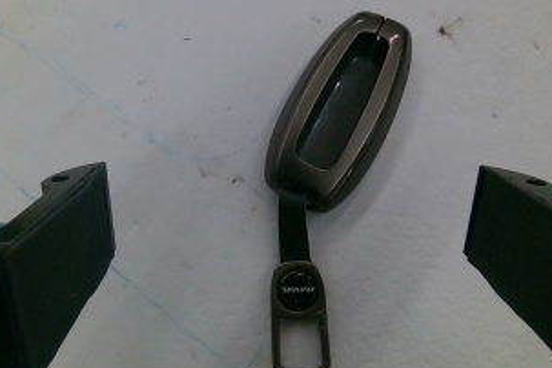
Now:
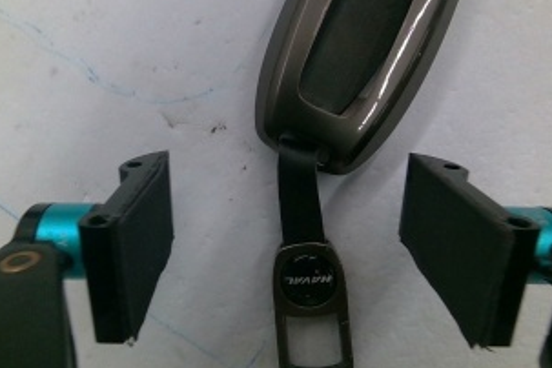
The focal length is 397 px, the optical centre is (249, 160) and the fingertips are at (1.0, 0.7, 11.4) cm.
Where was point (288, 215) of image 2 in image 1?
[284, 242]
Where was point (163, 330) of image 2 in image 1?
[181, 333]
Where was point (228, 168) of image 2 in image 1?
[243, 208]
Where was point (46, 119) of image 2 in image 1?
[113, 166]
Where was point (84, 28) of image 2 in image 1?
[149, 107]
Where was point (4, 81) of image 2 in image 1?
[87, 138]
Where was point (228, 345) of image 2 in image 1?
[232, 347]
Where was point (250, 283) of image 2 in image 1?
[253, 296]
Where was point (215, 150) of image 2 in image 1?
[234, 195]
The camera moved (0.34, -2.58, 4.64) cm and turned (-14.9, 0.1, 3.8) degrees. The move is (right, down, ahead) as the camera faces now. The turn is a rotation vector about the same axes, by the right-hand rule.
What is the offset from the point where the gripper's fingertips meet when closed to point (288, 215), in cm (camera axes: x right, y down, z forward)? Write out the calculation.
Same point in image 1: (284, 242)
Lens distortion: small
Without the rotation = (284, 242) rotated by (14.9, -0.1, -3.8) degrees = (285, 135)
Disparity in y = 135 - 215 = -80 px
Pixels from centre = 135 - 160 = -25 px
Depth = (focal length * move down - pixels from centre * move ahead) / disparity = (397 * (-2.58) - (-25) * 4.64) / (-80) = (-1024.26 - (-116)) / (-80) = -908.26 / (-80) = 11.4 cm
Right of the camera = (x - centre x) * depth / focal length = (288 - 249) * 11.4 / 397 = 1.1 cm
Down from the camera = (y - centre y) * depth / focal length = (215 - 160) * 11.4 / 397 = 1.6 cm
Offset = (right, down, depth) - fingertips = (1.1, 1.6, 11.4) - (1.0, 0.7, 11.4) = (0.1, 0.9, 0.0) cm
If I closed now, would that point be between the fingertips? yes
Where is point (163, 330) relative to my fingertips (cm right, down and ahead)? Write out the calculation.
Same point in image 1: (181, 333)
Lens distortion: small
Without the rotation = (181, 333) rotated by (14.9, -0.1, -3.8) degrees = (193, 224)
Disparity in y = 224 - 330 = -106 px
Pixels from centre = 224 - 160 = 64 px
Depth = (focal length * move down - pixels from centre * move ahead) / disparity = (397 * (-2.58) - 64 * 4.64) / (-106) = (-1024.26 - 296.96) / (-106) = -1321.22 / (-106) = 12.5 cm
Right of the camera = (x - centre x) * depth / focal length = (163 - 249) * 12.5 / 397 = -2.7 cm
Down from the camera = (y - centre y) * depth / focal length = (330 - 160) * 12.5 / 397 = 5.4 cm
Offset = (right, down, depth) - fingertips = (-2.7, 5.4, 12.5) - (1.0, 0.7, 11.4) = (-3.7, 4.7, 1.1) cm
If I closed now, would that point be between the fingertips? no
